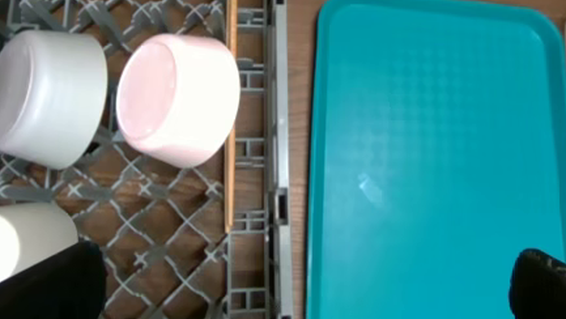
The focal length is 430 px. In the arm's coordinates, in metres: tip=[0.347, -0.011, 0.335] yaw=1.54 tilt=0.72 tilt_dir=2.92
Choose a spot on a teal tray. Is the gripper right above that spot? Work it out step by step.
Teal tray: pixel (446, 179)
Spot straight below the gripper: (251, 231)
Offset right in the image ≈ 0.209 m
Offset up in the image ≈ 0.055 m
Image right, in the arm's axes = (cos(yaw), sin(yaw)) = (cos(1.54), sin(1.54)) = (0.031, 1.000)
Image up, in the arm's axes = (-sin(yaw), cos(yaw)) = (-1.000, 0.031)
Move = offset right × image right + offset up × image up = 0.209 × (0.031, 1.000) + 0.055 × (-1.000, 0.031) = (-0.049, 0.211) m
Goal = tip + move = (0.347, -0.011) + (-0.049, 0.211) = (0.298, 0.200) m
Distance to move = √((-0.049)² + 0.211²) = 0.217 m
Lined up (within 0.02 m)? 0.217 ≥ 0.02, so no
